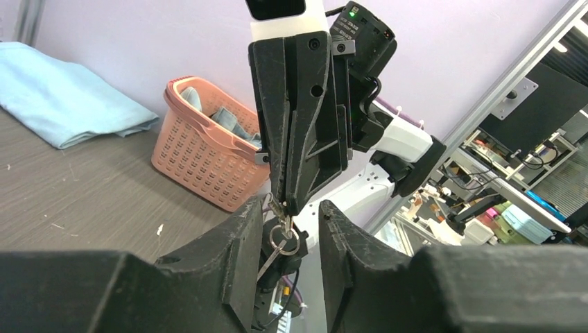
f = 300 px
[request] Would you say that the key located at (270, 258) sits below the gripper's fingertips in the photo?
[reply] yes
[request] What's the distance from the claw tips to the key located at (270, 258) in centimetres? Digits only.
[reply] 36.8
